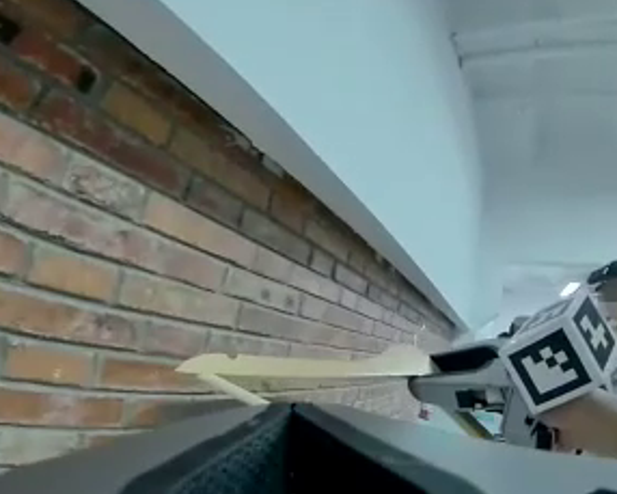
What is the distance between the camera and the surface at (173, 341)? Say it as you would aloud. four hundred seventy-three millimetres
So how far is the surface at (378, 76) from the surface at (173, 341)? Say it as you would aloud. seven hundred fifteen millimetres
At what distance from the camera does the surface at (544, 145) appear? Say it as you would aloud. two thousand six hundred twenty-four millimetres
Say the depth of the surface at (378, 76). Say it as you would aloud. seven hundred twenty millimetres
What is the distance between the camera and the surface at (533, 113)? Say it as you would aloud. two thousand two hundred ninety-one millimetres
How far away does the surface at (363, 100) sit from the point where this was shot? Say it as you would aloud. six hundred fifty-six millimetres
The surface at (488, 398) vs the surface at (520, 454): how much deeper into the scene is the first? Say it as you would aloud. two hundred eleven millimetres
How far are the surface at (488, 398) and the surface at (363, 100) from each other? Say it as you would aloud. five hundred ninety-three millimetres
